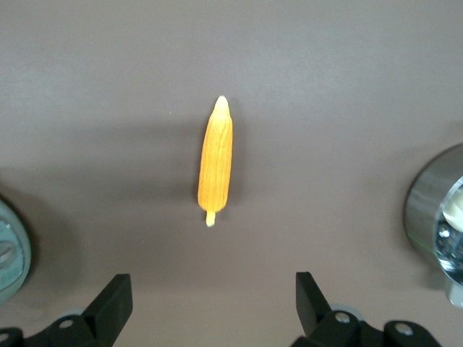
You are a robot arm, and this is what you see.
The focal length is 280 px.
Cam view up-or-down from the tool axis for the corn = up
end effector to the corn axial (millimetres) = 269
